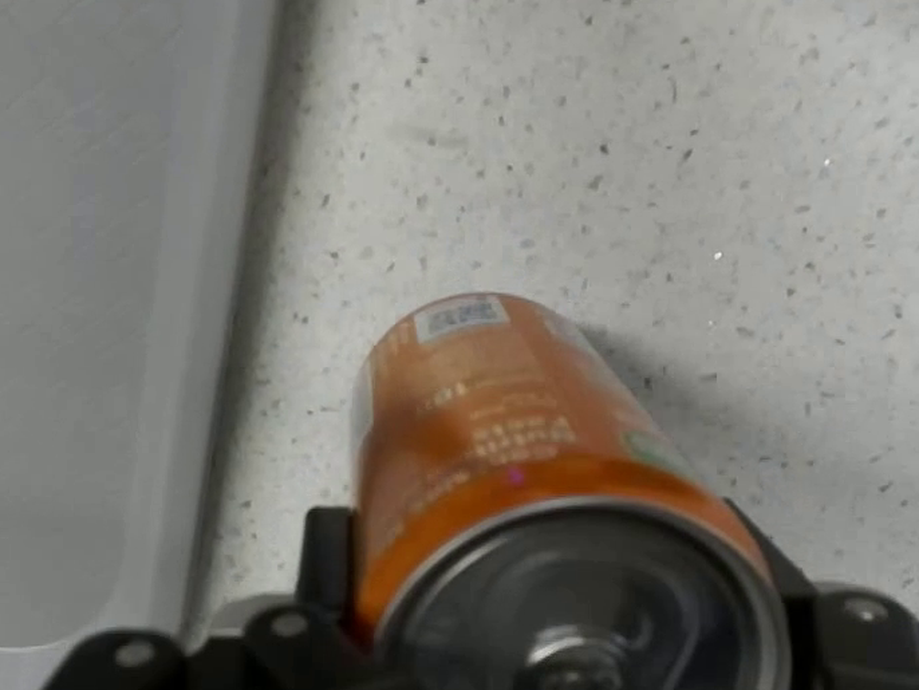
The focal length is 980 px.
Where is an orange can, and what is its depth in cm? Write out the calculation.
Location: (566, 592)
Endpoints: (357, 532), (748, 532)
Apparent span = 748 - 357 = 391 px
Physical span ~ 5.4 cm
Distance from the camera = focal length * physical span / apparent span = 980 * 5.4 / 391 = 13.5 cm
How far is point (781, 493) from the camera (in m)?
0.255
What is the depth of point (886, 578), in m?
0.264
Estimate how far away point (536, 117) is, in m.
0.220
